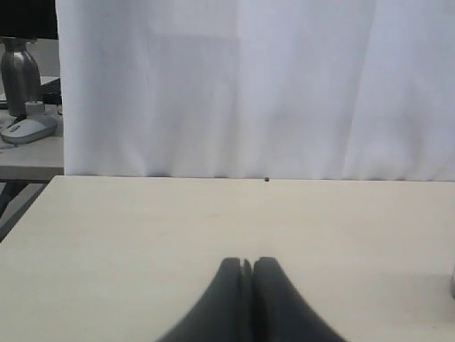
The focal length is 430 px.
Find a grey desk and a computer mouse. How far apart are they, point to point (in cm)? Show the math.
Grey desk: pixel (19, 159), depth: about 74.1 cm
Computer mouse: pixel (27, 130), depth: about 81.5 cm
Difference across the image: about 6.4 cm
Depth difference = 81.5 - 74.1 = 7.4 cm
Distance = sqrt(difference across the image^2 + depth difference^2) = sqrt(6.4^2 + 7.4^2) = 9.8 cm
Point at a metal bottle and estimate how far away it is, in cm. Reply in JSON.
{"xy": [20, 67], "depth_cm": 90.4}
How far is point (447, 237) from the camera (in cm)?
55.6
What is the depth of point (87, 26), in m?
0.576
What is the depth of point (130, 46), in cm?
59.0
